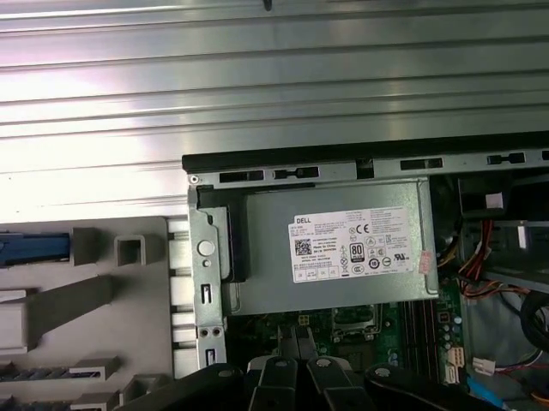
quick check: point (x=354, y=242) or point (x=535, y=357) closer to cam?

Point (x=354, y=242)

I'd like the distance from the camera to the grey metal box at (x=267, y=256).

~215 millimeters

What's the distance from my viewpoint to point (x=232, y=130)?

~379 millimeters

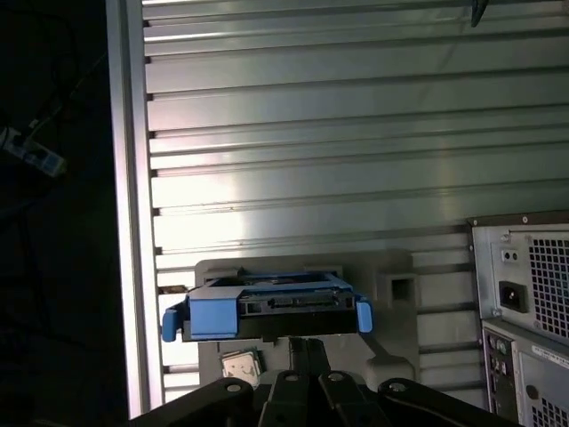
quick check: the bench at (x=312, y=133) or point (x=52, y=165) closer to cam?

The bench at (x=312, y=133)

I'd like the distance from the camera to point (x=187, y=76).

~363 millimeters

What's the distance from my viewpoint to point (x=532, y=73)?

~367 millimeters

